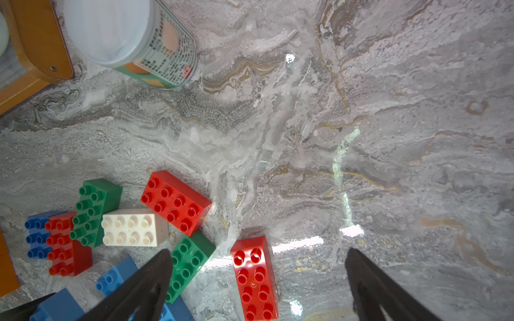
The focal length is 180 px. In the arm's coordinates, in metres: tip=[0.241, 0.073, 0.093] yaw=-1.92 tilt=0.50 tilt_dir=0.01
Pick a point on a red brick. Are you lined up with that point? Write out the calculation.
Red brick: at (256, 277)
Going straight down, the gripper lands at: (274, 212)
Gap right in the picture ≈ -0.014 m
Gap up in the picture ≈ -0.050 m
Picture right, in the arm's axes = (cos(yaw), sin(yaw)) = (cos(-1.92), sin(-1.92)) = (-0.342, -0.940)
Picture up, in the arm's axes = (-sin(yaw), cos(yaw)) = (0.940, -0.342)
Move = gap right · picture right + gap up · picture up = -0.014 · (-0.342, -0.940) + (-0.050) · (0.940, -0.342) = (-0.042, 0.030) m
New position = tip + move = (0.241, 0.073) + (-0.042, 0.030) = (0.199, 0.103) m
Length of the move = √((-0.042)² + 0.030²) = 0.052 m
Lined up (within 0.02 m)? 0.052 ≥ 0.02, so no
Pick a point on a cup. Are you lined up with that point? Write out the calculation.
Cup: at (125, 35)
Going straight down, the gripper lands at: (274, 212)
Gap right in the picture ≈ -0.094 m
Gap up in the picture ≈ 0.126 m
Picture right, in the arm's axes = (cos(yaw), sin(yaw)) = (cos(-1.92), sin(-1.92)) = (-0.342, -0.940)
Picture up, in the arm's axes = (-sin(yaw), cos(yaw)) = (0.940, -0.342)
Move = gap right · picture right + gap up · picture up = -0.094 · (-0.342, -0.940) + 0.126 · (0.940, -0.342) = (0.151, 0.045) m
New position = tip + move = (0.241, 0.073) + (0.151, 0.045) = (0.392, 0.118) m
Length of the move = √(0.151² + 0.045²) = 0.158 m
Lined up (within 0.02 m)? 0.158 ≥ 0.02, so no
